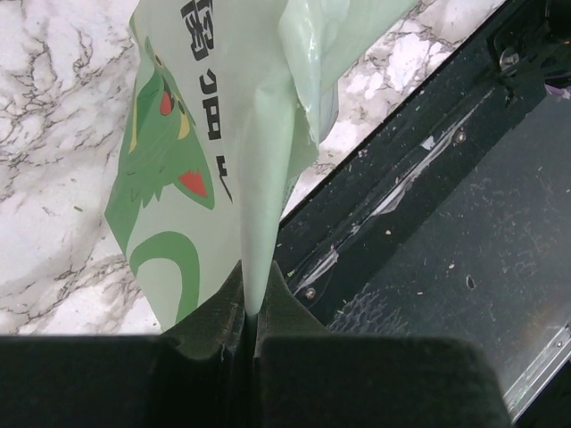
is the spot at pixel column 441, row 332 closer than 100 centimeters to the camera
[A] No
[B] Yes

B

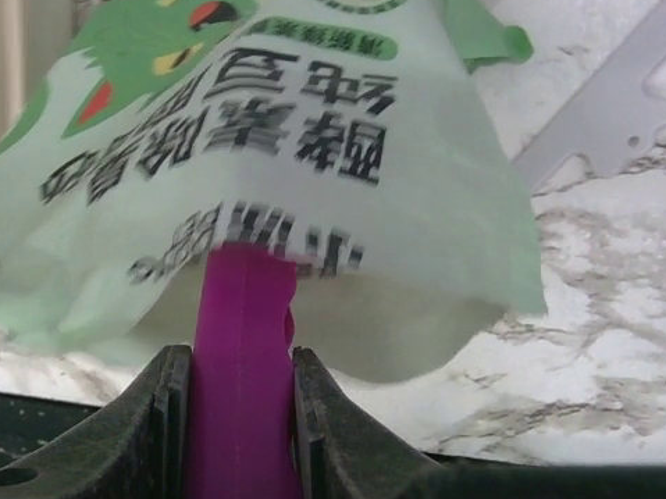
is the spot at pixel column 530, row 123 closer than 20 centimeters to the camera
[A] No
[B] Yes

A

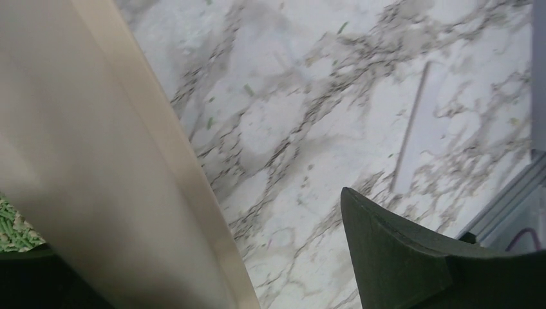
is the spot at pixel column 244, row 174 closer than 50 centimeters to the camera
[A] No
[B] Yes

B

